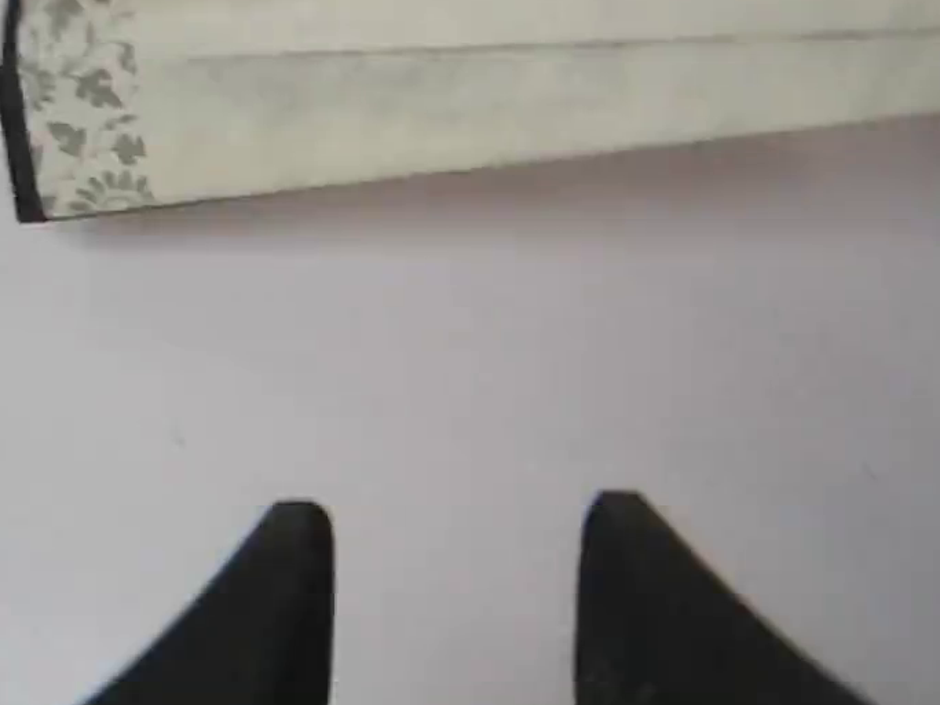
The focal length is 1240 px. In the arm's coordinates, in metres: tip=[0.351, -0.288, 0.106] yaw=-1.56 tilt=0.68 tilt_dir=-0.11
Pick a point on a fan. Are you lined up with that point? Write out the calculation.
Fan: pixel (533, 75)
Spot straight below the gripper: (370, 652)
Error right in the image: about 0.021 m
Error up in the image: about 0.090 m
Image right, in the arm's axes = (cos(yaw), sin(yaw)) = (cos(-1.56), sin(-1.56)) = (0.011, -1.000)
Image up, in the arm's axes = (-sin(yaw), cos(yaw)) = (1.000, 0.011)
Move = error right * image right + error up * image up = 0.021 * (0.011, -1.000) + 0.090 * (1.000, 0.011) = (0.090, -0.020) m
New position = tip + move = (0.351, -0.288) + (0.090, -0.020) = (0.441, -0.308) m
Length of the move = sqrt(0.090^2 + (-0.020)^2) = 0.092 m
Lined up (within 0.02 m)? 0.092 >= 0.02, so no
